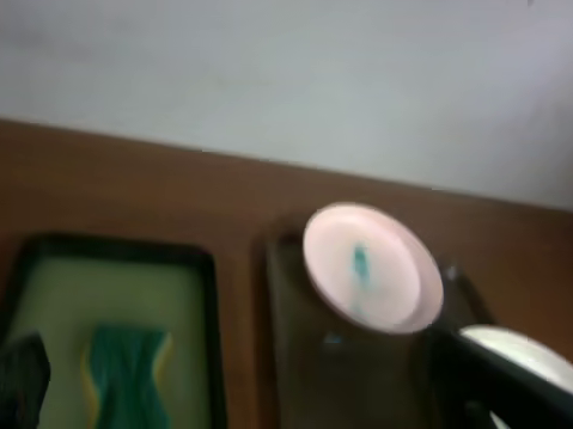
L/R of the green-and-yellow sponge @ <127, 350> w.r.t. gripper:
left
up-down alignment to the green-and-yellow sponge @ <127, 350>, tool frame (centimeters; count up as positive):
-17.3
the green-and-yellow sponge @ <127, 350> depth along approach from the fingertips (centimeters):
17.1
